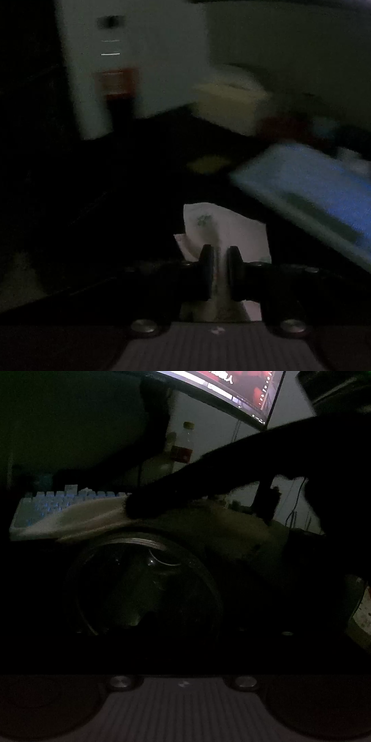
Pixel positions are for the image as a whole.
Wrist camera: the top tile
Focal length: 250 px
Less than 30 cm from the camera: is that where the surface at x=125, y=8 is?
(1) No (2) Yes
(1)

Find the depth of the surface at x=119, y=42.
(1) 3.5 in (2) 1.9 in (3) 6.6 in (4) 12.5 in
(4)

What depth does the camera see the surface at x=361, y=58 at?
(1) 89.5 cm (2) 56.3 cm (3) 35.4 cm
(3)

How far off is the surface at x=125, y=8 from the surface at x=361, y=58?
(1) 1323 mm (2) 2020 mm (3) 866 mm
(3)

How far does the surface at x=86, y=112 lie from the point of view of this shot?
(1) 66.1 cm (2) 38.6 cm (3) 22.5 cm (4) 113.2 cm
(4)

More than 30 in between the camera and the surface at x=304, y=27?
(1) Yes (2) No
(2)

